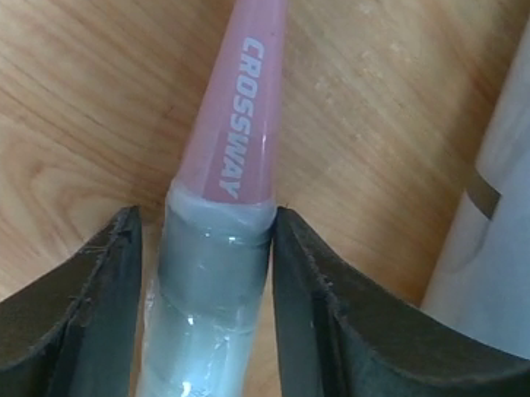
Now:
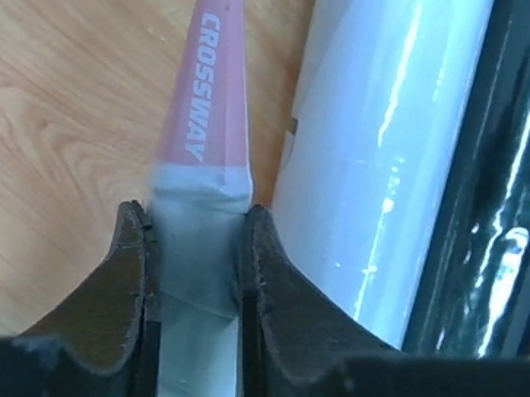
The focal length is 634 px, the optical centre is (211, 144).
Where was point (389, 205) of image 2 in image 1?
out of view
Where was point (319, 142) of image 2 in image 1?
out of view
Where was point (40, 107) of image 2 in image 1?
[29, 140]
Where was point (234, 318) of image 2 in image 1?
on the gripper
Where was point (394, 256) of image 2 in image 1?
out of view
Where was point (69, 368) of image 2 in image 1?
on the gripper
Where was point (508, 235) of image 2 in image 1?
out of view
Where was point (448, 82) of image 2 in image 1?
out of view
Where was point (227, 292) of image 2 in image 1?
on the gripper
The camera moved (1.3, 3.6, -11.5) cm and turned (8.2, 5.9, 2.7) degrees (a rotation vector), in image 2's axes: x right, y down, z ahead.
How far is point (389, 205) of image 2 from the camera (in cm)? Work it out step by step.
In image 1: out of view, so can't triangulate
Depth by eye ≈ 23.5 cm
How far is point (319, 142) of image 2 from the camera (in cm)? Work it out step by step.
In image 1: out of view, so can't triangulate
Depth by eye ≈ 23.6 cm
